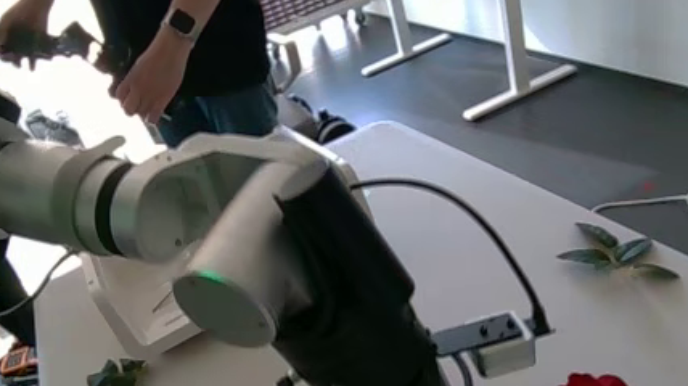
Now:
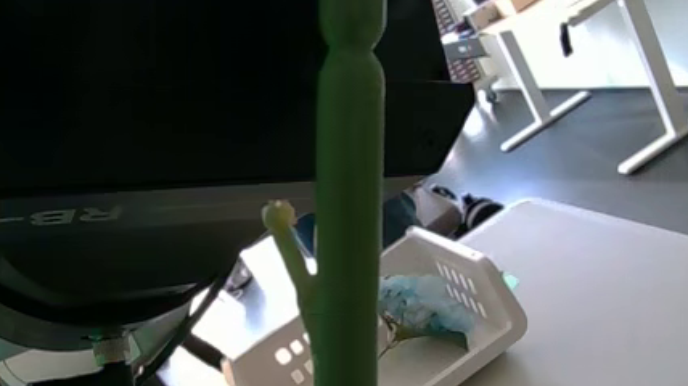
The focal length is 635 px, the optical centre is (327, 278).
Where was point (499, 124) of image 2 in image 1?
[363, 48]
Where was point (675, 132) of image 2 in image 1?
[517, 91]
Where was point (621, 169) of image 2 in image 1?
[465, 115]
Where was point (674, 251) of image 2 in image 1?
[502, 188]
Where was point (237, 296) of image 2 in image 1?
hidden
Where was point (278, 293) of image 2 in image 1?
hidden
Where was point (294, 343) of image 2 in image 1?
hidden
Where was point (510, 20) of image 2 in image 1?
out of view
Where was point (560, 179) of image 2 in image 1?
[411, 113]
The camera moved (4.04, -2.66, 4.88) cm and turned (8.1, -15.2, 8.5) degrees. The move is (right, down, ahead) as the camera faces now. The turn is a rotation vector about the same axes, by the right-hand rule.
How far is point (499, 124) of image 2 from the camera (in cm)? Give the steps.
Match in image 1: (363, 48)
Lens distortion: small
With the camera's turn undone = (363, 48) rotated by (-8.1, 15.2, -8.5) degrees = (504, 122)
Disparity in x = 504 − 499 = 5 px, too small to triangulate
Estimated depth ≈ 415.9 cm
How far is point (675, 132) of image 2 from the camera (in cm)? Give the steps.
Match in image 1: (517, 91)
Lens distortion: small
With the camera's turn undone = (517, 91) rotated by (-8.1, 15.2, -8.5) degrees = (682, 129)
Disparity in x = 682 − 675 = 7 px, too small to triangulate
Estimated depth ≈ 261.0 cm
